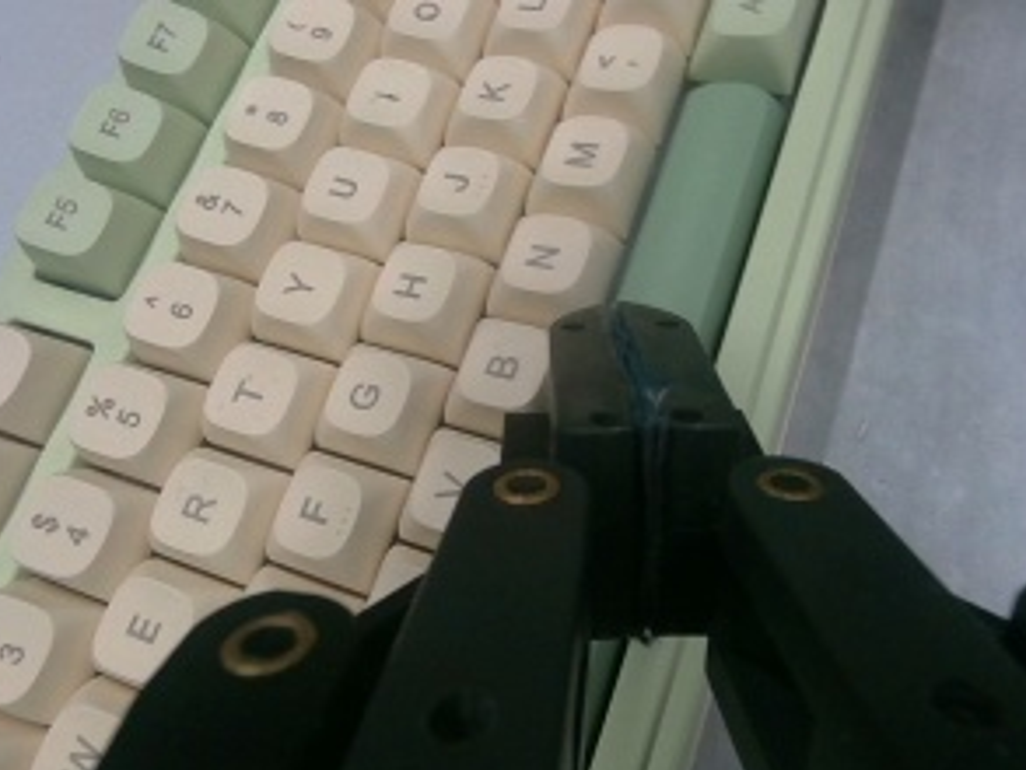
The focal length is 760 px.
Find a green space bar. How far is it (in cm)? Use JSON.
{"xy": [691, 246], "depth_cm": 11.5}
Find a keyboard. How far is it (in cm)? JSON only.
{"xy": [365, 180], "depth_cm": 12.7}
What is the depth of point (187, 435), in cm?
12.0
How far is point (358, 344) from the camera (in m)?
0.120
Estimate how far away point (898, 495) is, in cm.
12.3
